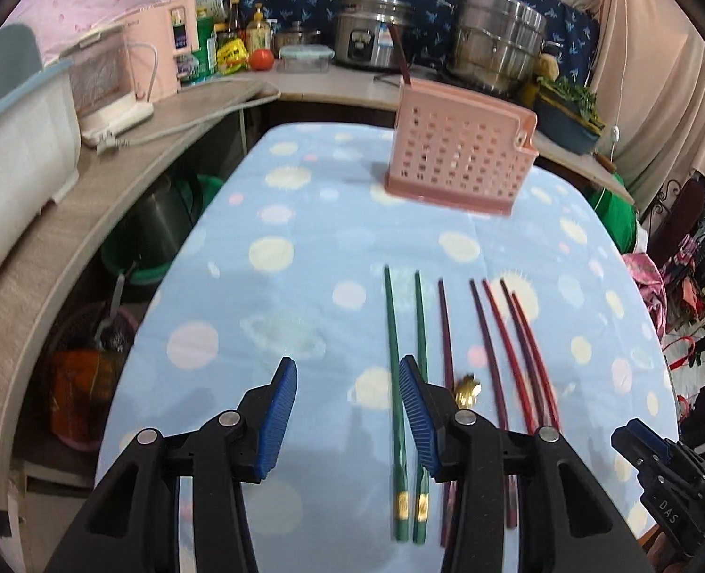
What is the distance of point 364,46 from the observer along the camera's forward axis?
1.985 ft

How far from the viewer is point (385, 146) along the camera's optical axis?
1.460 ft

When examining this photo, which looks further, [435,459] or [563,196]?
[563,196]

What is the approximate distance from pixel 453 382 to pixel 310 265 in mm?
166

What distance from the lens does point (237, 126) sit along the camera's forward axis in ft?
1.790

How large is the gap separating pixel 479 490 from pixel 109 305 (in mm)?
590

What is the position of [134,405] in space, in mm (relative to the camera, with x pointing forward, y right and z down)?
(171, -177, 97)

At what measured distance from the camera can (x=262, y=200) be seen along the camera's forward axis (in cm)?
32.9

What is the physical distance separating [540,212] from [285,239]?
387mm

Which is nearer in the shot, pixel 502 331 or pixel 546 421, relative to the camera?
pixel 546 421

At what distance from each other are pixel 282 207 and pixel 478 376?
27.3 cm

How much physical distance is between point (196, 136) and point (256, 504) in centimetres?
43.3

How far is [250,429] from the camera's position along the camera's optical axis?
7.3 centimetres

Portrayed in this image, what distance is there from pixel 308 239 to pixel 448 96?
0.704 ft

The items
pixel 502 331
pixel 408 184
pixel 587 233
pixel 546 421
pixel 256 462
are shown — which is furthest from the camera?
pixel 587 233

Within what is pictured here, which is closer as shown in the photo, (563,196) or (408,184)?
(408,184)

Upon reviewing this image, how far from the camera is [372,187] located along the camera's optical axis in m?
0.364

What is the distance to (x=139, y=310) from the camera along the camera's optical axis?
0.495 m

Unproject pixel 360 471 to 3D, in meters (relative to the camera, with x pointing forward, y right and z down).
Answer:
(0.169, 0.006, 0.127)

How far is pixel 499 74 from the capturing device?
0.552 meters

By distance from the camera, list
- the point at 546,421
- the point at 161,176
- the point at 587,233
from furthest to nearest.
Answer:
the point at 161,176, the point at 587,233, the point at 546,421

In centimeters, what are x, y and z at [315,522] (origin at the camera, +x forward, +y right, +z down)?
(14.4, -2.4, 15.7)

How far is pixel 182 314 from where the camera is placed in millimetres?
227
